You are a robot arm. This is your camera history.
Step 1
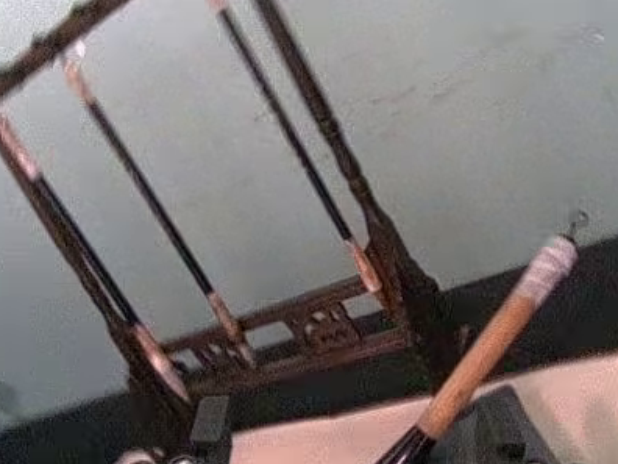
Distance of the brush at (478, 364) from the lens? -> 295 millimetres
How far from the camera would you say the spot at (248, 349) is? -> 456 millimetres
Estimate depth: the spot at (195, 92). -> 572 millimetres
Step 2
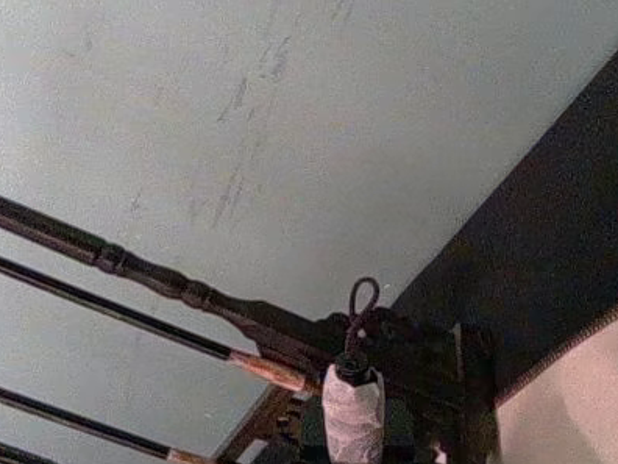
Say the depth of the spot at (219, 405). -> 661 millimetres
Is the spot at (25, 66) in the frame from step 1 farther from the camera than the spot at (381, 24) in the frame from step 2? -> Yes
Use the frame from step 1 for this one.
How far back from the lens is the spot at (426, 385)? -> 448 millimetres
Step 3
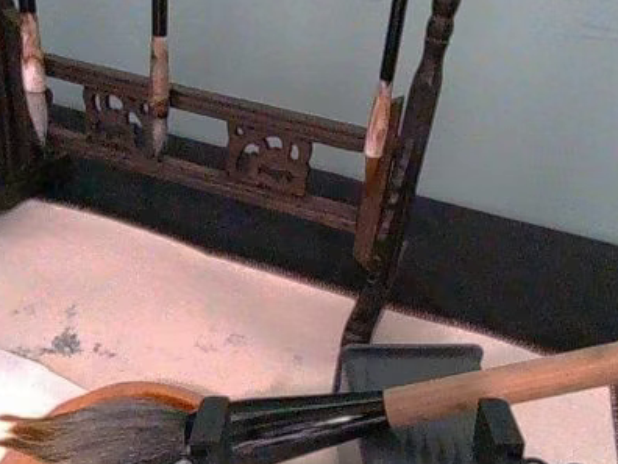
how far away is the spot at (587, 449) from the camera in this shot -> 282 millimetres
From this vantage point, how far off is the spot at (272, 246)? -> 404 millimetres
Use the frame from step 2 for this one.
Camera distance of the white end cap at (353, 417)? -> 136 millimetres
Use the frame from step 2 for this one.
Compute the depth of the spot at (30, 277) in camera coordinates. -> 271 millimetres
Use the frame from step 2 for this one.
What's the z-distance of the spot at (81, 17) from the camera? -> 371 millimetres
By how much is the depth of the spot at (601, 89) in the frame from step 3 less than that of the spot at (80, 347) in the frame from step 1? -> 385 millimetres
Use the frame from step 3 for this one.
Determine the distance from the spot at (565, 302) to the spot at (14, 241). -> 347 millimetres
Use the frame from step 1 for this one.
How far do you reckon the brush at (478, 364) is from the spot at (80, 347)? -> 633 millimetres
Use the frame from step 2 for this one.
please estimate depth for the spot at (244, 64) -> 379 millimetres
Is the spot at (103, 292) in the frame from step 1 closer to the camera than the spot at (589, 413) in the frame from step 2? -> No
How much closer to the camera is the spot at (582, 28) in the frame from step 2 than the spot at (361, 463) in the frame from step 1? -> 73 millimetres
